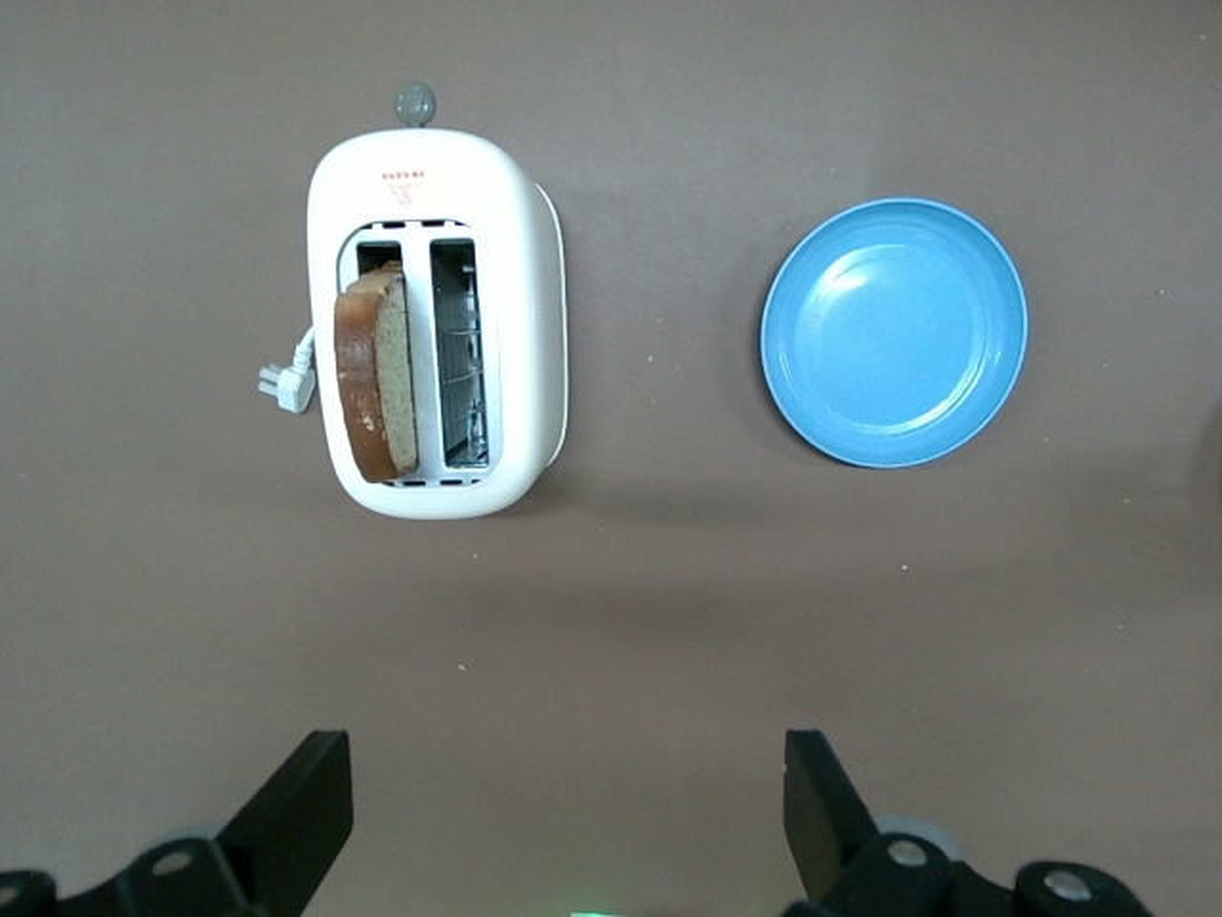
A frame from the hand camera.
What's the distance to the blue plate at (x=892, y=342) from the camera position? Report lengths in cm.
56.5 centimeters.
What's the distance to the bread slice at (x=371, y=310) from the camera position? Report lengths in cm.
35.5 centimeters.
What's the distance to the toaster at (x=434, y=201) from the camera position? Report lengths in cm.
40.3 centimeters.
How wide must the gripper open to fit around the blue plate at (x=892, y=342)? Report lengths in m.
Looks like 0.195 meters.
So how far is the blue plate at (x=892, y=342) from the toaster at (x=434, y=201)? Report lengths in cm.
Around 35.4 centimeters.
